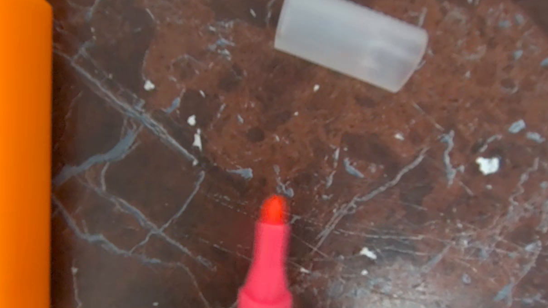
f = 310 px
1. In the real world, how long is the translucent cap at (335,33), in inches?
It's about 1.4 inches long.
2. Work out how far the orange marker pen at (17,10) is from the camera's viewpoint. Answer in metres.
Looks like 0.078 metres.
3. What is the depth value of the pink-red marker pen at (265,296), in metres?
The camera is 0.083 metres from the pink-red marker pen at (265,296).
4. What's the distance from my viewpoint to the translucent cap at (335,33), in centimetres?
The camera is 7.7 centimetres from the translucent cap at (335,33).
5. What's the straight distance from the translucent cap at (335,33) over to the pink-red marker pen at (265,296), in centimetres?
roughly 6.6 centimetres
